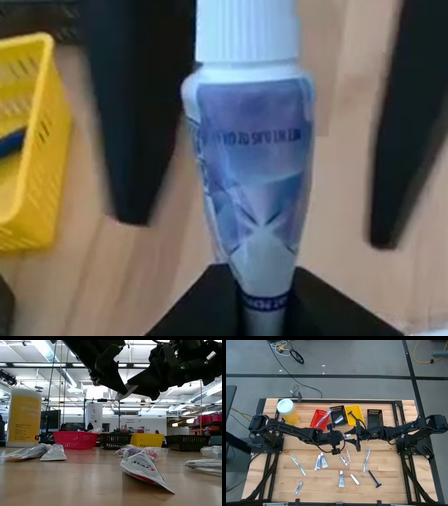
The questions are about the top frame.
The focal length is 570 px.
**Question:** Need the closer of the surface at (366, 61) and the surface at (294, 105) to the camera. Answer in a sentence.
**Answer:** Between the surface at (366, 61) and the surface at (294, 105), the one closer to the camera is the surface at (294, 105).

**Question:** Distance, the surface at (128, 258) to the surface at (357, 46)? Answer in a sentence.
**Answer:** The surface at (128, 258) and the surface at (357, 46) sit about 17.4cm from each other.

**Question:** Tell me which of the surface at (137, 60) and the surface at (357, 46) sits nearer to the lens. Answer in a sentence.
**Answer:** When the surface at (137, 60) and the surface at (357, 46) are compared by distance to the camera, the closer is the surface at (137, 60).

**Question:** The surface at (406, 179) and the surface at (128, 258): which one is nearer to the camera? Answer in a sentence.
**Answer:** From the camera's viewpoint, the closer of the surface at (406, 179) and the surface at (128, 258) is the surface at (406, 179).

